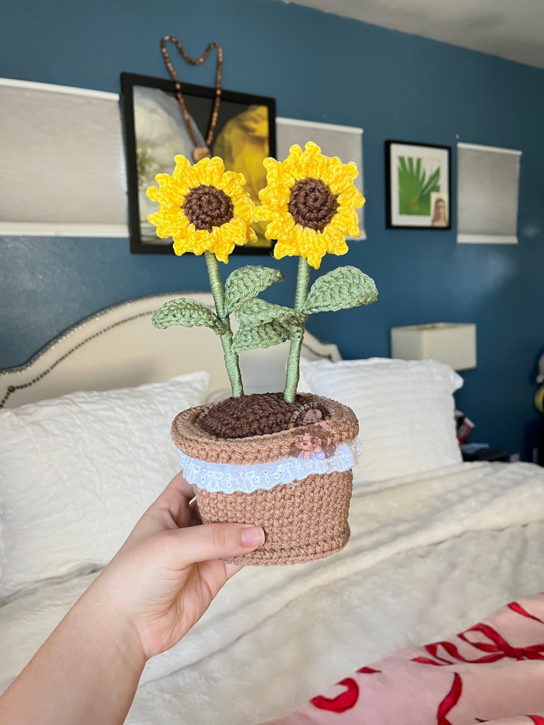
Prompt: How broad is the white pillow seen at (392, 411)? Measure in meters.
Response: roughly 0.553 meters

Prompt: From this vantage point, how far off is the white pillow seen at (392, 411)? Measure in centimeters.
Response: roughly 207.0 centimeters

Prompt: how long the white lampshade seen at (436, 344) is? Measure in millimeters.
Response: roughly 324 millimeters

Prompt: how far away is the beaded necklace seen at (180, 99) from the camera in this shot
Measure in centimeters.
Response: roughly 218.2 centimeters

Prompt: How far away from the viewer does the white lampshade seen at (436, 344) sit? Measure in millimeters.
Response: roughly 2652 millimeters

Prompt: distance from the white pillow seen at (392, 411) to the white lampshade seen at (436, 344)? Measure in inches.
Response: roughly 26.5 inches

